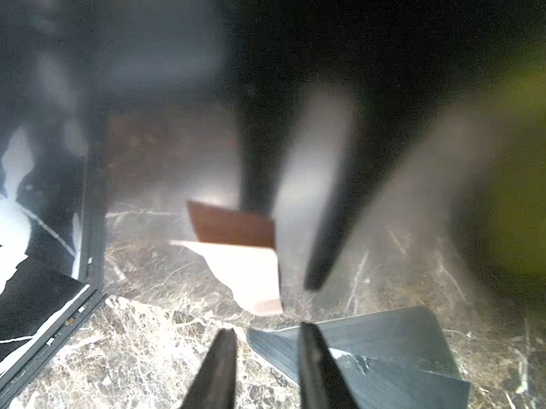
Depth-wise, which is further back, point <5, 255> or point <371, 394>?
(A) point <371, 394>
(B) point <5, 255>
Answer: (A)
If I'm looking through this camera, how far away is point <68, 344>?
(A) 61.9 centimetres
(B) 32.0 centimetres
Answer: (B)
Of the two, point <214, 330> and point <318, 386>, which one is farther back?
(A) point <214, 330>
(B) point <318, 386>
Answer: (A)
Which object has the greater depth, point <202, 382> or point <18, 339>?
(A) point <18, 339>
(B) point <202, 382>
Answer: (A)
